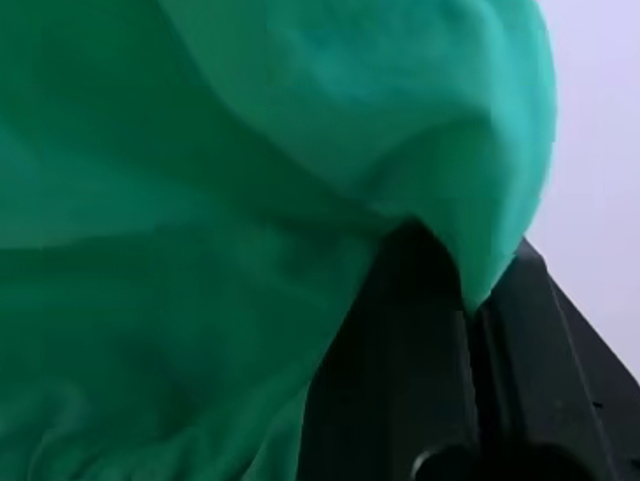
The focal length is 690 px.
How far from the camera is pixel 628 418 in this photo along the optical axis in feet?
0.216

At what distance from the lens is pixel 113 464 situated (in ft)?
0.394

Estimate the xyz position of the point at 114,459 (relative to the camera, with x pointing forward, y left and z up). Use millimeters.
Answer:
(120, 33, -36)

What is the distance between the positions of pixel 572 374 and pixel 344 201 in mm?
28

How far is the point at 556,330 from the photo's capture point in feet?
0.229

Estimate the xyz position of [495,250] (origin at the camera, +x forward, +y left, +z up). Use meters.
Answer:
(0.074, -0.019, -0.001)

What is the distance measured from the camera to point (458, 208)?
0.069 m

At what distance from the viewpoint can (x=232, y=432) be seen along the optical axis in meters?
0.115

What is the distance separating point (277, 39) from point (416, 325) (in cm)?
3.1

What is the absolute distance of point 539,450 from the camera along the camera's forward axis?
0.062m

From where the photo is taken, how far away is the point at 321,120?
0.067 meters

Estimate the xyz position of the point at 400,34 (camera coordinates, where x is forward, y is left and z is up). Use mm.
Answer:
(68, -8, 21)

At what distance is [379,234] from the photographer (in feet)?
0.245

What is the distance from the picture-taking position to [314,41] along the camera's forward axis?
0.218 feet
